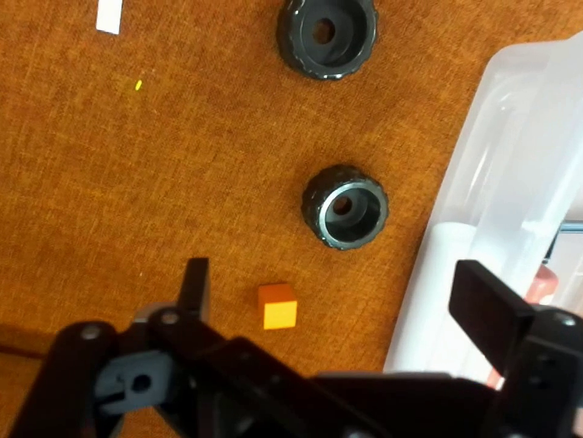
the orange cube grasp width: 2.9 cm
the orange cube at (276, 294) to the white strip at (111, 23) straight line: 22.6 cm
